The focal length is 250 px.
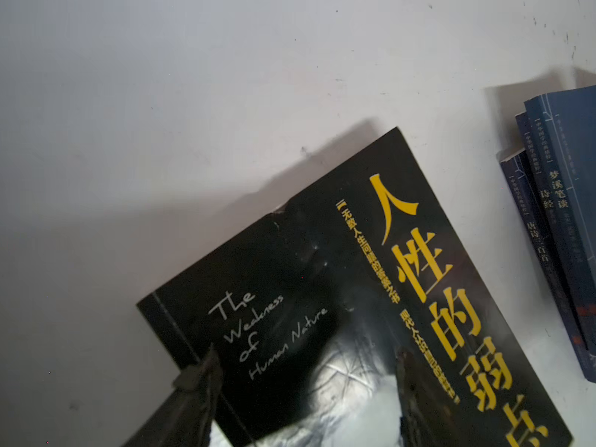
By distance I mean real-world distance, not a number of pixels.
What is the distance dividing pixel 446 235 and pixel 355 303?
64 millimetres

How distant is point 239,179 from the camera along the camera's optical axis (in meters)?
0.124

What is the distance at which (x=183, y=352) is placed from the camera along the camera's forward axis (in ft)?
0.324

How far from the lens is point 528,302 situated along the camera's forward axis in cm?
18.9

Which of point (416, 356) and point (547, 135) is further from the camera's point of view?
point (547, 135)

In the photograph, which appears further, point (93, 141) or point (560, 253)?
point (560, 253)

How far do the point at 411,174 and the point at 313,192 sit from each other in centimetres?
5.7

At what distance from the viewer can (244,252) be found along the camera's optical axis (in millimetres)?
107

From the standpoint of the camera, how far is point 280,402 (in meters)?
0.108

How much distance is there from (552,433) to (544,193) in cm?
15.1

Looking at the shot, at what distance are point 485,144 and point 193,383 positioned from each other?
238 millimetres

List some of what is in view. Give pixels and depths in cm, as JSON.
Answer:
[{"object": "cover", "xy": [297, 270], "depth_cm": 11.2}]

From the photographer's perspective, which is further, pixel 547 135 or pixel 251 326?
pixel 547 135

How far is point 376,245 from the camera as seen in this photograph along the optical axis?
0.123 meters

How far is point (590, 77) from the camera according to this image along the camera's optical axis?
271mm

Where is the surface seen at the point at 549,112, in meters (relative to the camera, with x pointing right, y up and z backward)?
(0.185, 0.076, -0.177)

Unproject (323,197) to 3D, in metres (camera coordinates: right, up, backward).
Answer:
(0.012, 0.011, -0.117)

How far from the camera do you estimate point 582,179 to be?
181 millimetres
